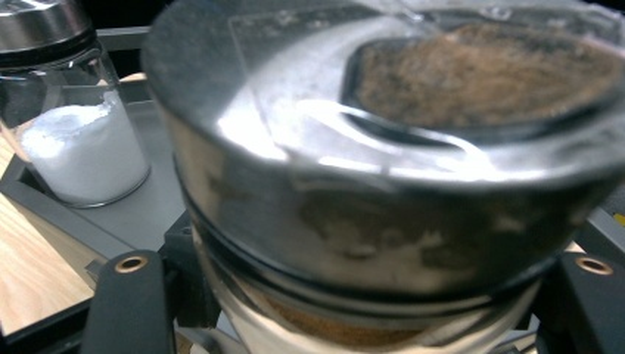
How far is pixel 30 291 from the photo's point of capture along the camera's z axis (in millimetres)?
267

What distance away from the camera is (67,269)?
280mm

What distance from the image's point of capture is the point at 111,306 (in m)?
0.057

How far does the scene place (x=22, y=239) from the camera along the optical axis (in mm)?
301

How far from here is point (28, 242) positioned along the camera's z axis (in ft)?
0.980

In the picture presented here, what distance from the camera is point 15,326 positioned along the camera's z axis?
0.247 meters

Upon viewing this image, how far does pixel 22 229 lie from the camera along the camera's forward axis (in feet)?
1.013

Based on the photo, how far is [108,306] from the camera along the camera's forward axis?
0.186ft

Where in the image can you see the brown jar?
(382,183)
